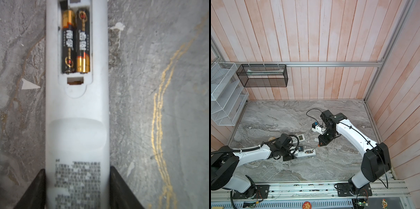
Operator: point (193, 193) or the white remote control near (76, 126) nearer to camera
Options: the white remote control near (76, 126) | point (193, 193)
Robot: the white remote control near (76, 126)
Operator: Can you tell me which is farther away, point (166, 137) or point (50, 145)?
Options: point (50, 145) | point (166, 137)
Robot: point (166, 137)
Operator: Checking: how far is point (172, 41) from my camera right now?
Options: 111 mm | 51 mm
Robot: 111 mm
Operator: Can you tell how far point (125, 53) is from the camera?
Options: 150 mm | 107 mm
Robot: 107 mm
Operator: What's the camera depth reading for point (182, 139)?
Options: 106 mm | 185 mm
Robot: 106 mm
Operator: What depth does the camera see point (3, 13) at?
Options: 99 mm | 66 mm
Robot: 99 mm
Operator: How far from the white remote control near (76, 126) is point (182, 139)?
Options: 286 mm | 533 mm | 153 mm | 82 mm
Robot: 82 mm
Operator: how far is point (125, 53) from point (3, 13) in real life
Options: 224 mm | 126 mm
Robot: 126 mm
